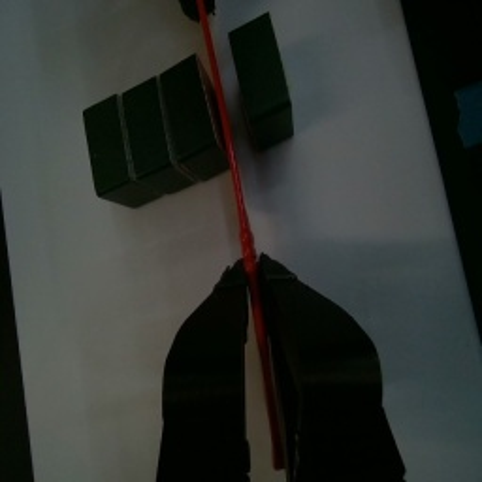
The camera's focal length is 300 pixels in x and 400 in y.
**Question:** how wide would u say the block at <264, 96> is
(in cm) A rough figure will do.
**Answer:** 2 cm.

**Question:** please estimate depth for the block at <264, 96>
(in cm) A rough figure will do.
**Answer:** 14 cm.

